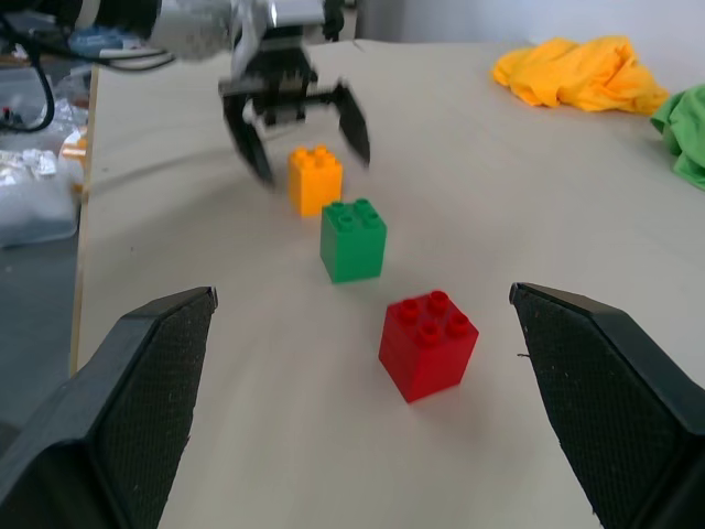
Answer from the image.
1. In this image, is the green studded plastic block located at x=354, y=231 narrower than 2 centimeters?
no
